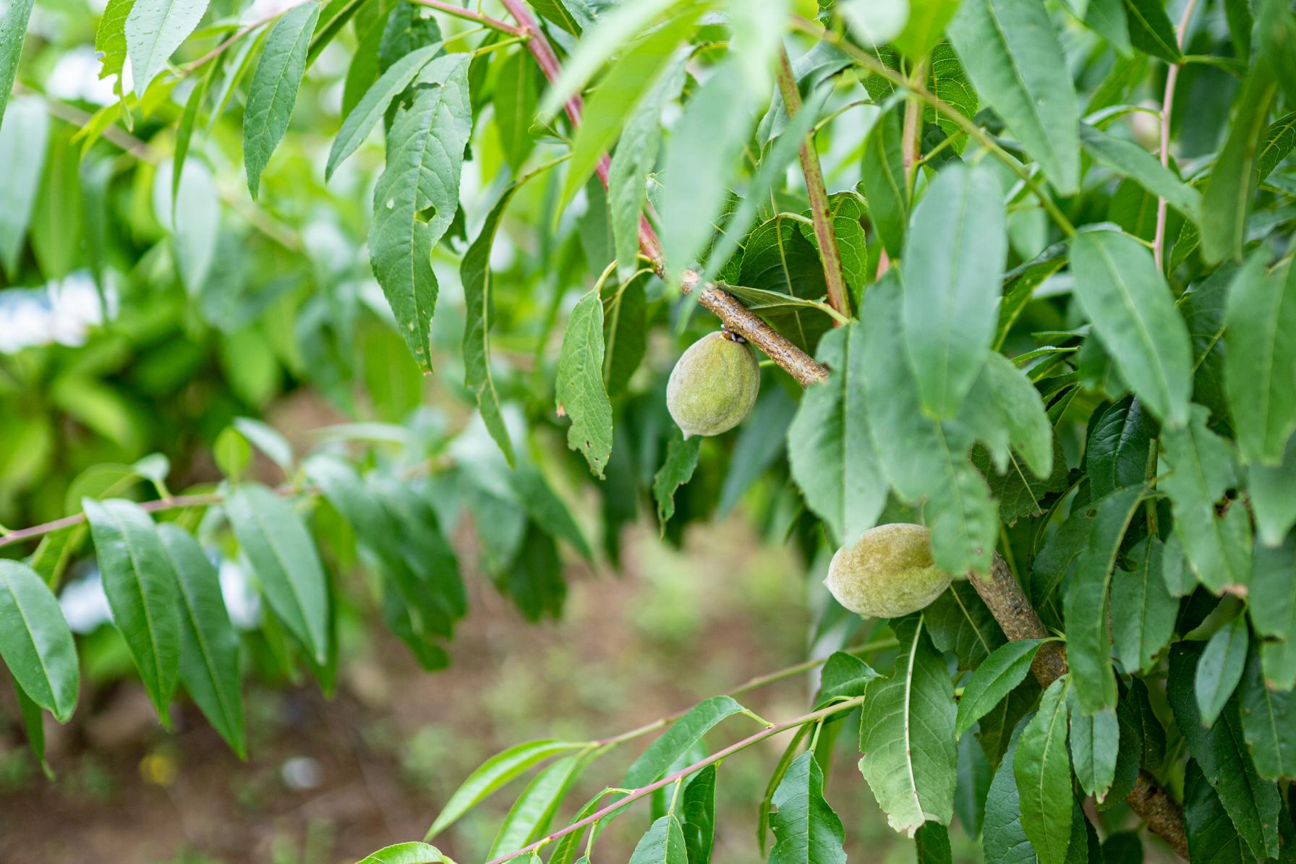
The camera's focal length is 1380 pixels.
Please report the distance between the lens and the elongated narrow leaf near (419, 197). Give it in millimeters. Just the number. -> 417
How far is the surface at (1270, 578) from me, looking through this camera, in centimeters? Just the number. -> 33.1
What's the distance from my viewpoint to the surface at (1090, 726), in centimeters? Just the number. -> 38.0
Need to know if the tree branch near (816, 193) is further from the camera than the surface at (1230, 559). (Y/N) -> Y
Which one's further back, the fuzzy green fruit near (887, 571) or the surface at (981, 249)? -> fuzzy green fruit near (887, 571)
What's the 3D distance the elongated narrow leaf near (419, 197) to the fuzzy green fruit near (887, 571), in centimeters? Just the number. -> 17.8
